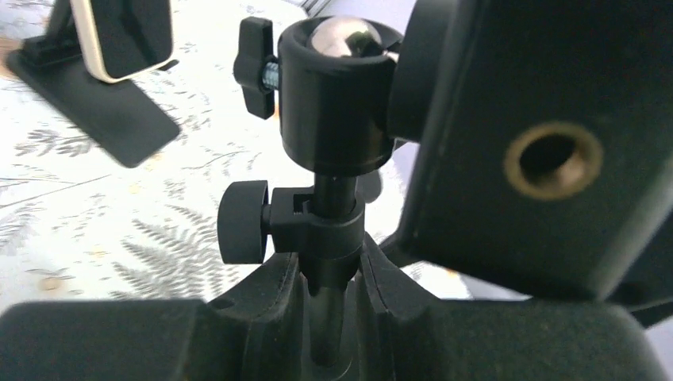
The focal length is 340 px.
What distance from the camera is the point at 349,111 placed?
0.067 m

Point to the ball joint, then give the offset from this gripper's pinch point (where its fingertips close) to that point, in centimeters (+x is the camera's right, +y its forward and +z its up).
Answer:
(349, 36), offset (0.4, -8.3, 5.0)

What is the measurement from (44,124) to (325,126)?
0.283 m

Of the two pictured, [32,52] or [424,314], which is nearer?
[424,314]

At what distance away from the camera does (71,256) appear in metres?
0.225

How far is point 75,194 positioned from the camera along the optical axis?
24.4 centimetres

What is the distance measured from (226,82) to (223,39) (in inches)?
3.15

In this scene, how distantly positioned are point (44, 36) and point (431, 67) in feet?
1.059

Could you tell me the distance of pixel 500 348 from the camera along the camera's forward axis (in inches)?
1.24

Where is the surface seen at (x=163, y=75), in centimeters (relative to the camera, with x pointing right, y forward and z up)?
(-18.2, 35.3, 12.3)

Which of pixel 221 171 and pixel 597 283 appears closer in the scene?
pixel 597 283

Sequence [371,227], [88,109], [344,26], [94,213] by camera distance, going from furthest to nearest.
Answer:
[371,227] > [88,109] > [94,213] > [344,26]

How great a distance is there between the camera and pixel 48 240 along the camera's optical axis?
220 mm

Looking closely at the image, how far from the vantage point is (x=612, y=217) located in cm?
4.9

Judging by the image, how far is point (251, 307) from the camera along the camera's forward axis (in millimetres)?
70

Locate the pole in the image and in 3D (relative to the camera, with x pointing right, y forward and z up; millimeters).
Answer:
(329, 278), at (-3, 109, -27)

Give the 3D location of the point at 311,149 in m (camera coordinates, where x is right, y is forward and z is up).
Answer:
(-0.006, 0.074, 0.010)

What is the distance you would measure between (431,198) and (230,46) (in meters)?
0.475

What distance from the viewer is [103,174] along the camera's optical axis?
0.264 meters
